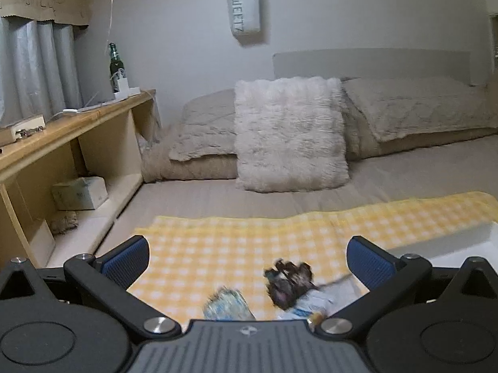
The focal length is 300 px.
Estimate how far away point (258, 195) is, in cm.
92.1
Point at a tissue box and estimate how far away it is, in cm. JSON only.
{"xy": [80, 193], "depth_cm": 80.3}
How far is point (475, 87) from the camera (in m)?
1.238
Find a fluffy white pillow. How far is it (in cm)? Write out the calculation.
Location: (289, 136)
Endpoints: (235, 138), (344, 131)
Size in pixels = sqrt((344 - 235)**2 + (138 - 131)**2) = 109 px
Physical size ~ 35.3 cm
Distance = focal length * physical size / size in pixels = 300 * 35.3 / 109 = 97.2 cm
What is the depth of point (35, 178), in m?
0.739
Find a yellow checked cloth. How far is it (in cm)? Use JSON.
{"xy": [249, 245], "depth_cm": 67.4}
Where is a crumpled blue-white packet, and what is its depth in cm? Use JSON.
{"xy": [227, 305], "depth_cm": 44.1}
